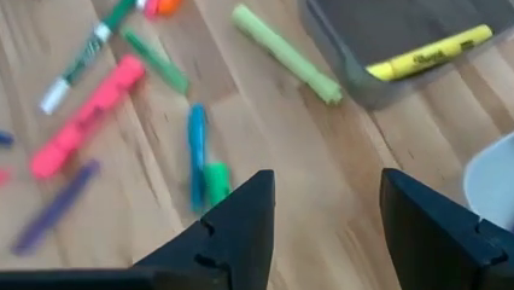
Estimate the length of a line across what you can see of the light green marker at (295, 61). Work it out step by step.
Physical span ~ 12.6 cm
Opposite edges: (233, 9), (340, 100)
Apparent span = sqrt((340 - 233)**2 + (100 - 9)**2) = 140 px
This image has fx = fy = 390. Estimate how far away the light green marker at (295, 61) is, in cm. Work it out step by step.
Depth = focal length * physical span / apparent span = 390 * 12.6 / 140 = 35.1 cm
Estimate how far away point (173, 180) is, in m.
0.318
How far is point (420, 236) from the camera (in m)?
0.078
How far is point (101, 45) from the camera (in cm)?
35.5
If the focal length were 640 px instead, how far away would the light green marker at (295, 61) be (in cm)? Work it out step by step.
Depth = focal length * physical span / apparent span = 640 * 12.6 / 140 = 57.6 cm
